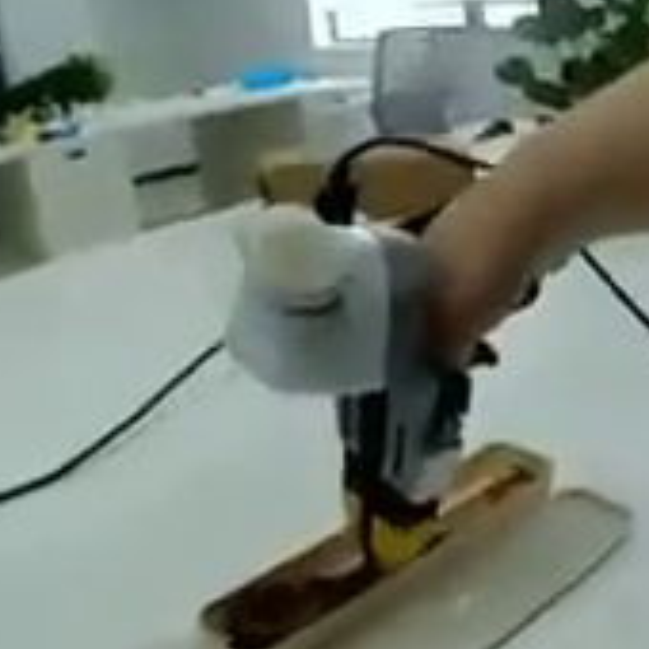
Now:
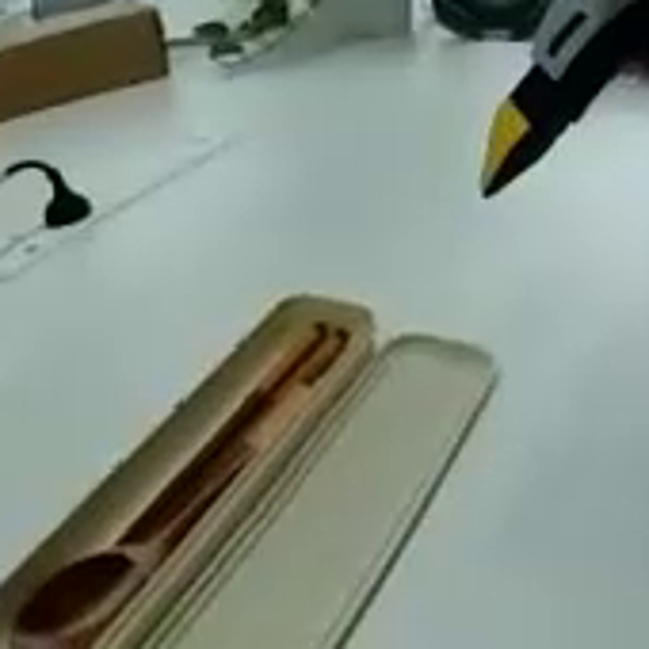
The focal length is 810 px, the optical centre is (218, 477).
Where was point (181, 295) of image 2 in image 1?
hidden
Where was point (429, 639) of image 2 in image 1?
out of view
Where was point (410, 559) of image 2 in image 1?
[518, 642]
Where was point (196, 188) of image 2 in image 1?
hidden
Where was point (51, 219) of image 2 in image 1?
hidden
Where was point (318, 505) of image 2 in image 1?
[470, 592]
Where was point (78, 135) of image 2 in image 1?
hidden
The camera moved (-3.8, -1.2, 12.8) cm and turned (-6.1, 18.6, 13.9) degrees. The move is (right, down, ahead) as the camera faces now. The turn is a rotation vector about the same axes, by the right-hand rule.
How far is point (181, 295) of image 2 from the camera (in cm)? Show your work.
Match in image 1: hidden, so can't triangulate
Depth ≈ 46.0 cm
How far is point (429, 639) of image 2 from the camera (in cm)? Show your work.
Match in image 1: out of view, so can't triangulate
Depth ≈ 25.9 cm
